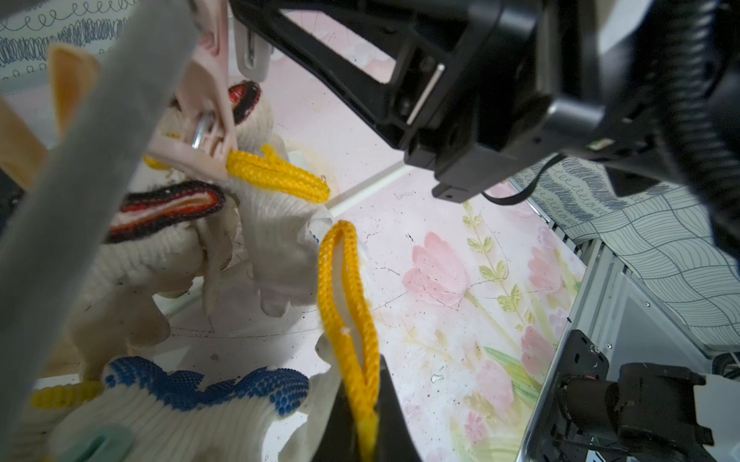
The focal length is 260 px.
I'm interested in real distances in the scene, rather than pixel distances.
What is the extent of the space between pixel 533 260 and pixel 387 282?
281 mm

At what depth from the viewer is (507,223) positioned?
464 millimetres

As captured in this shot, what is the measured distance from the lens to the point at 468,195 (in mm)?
105

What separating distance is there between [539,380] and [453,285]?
6.93 inches

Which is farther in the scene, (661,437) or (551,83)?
(661,437)

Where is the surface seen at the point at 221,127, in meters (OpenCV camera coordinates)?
(-0.053, -0.034, 0.096)

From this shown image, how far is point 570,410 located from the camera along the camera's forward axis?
345 mm

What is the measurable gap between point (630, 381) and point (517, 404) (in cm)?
12.8

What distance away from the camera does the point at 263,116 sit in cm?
12.5

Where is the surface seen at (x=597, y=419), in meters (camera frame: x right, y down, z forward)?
(0.281, 0.221, 0.313)

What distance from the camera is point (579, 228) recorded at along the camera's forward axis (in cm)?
54.5

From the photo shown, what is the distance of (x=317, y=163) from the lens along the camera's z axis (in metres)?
0.39

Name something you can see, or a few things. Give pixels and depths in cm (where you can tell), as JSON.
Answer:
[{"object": "blue-dotted glove", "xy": [191, 391]}, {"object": "cream glove", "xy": [347, 299]}, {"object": "pink peg", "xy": [205, 131], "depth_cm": 9.3}]

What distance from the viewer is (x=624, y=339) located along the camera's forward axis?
450mm

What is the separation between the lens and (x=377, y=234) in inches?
14.80

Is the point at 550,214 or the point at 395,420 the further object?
the point at 550,214

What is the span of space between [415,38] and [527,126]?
0.123ft

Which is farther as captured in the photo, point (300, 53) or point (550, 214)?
point (550, 214)
